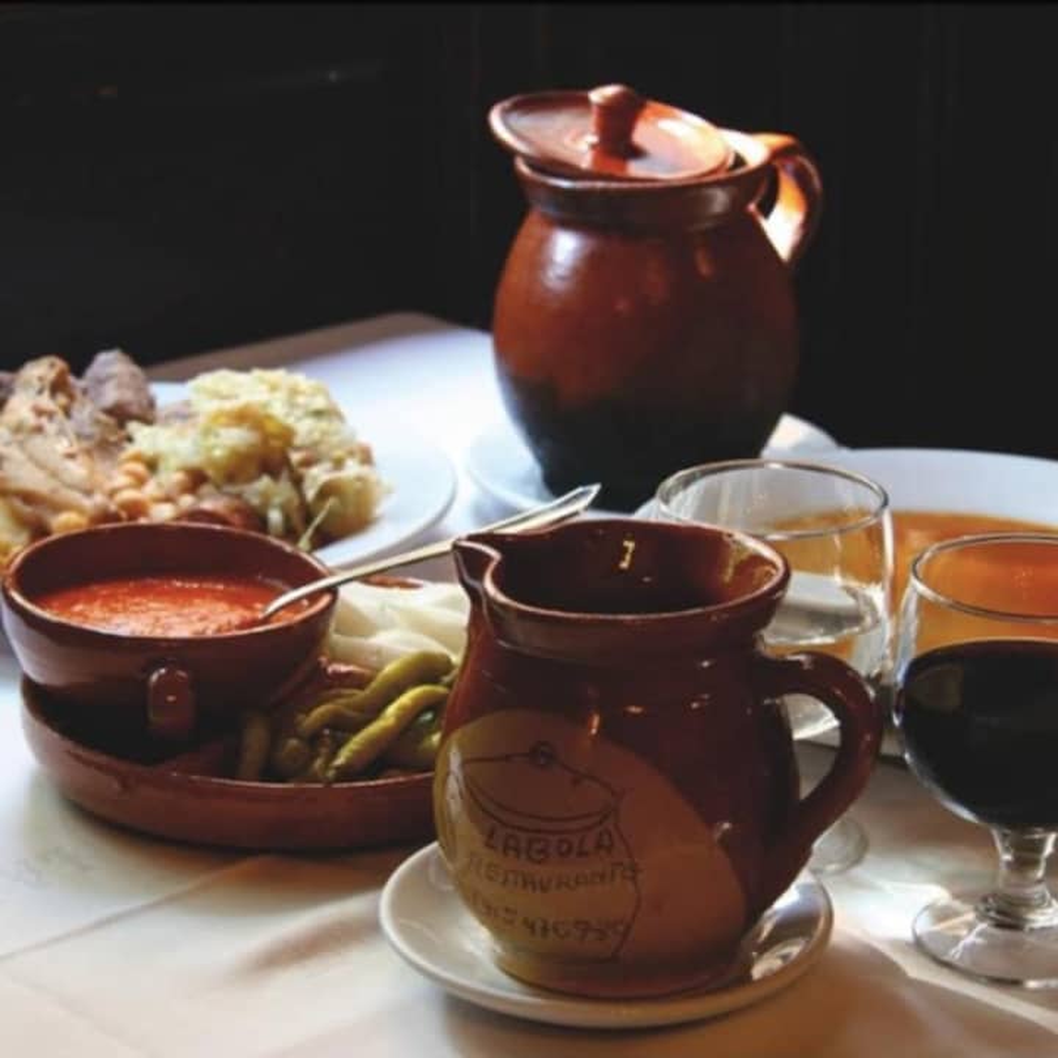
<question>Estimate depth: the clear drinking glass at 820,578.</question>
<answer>About 1.23 m.</answer>
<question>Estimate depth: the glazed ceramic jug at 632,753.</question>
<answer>About 1.10 m.</answer>
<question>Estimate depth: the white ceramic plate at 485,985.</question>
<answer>About 1.13 m.</answer>
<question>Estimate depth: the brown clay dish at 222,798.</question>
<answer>About 1.24 m.</answer>
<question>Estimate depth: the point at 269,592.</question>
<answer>About 1.34 m.</answer>
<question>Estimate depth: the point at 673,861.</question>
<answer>About 1.11 m.</answer>
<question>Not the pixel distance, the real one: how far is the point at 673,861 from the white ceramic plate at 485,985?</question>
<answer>My estimate is 0.07 m.</answer>
